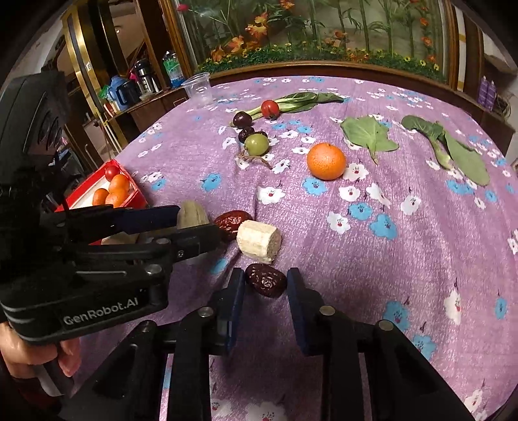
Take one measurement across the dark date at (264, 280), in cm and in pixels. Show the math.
True span: about 1.8 cm
Edge pixels: (258, 293), (272, 267)
Span in the image = sqrt((272 - 258)^2 + (293 - 267)^2) = 30 px
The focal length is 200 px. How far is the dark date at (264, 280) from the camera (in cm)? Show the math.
Depth = focal length * true span / span in the image = 200 * 1.8 / 30 = 12.0 cm
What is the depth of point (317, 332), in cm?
6.9
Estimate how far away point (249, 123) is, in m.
0.278
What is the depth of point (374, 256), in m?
0.124
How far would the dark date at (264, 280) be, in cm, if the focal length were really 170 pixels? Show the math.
Depth = focal length * true span / span in the image = 170 * 1.8 / 30 = 10.2 cm
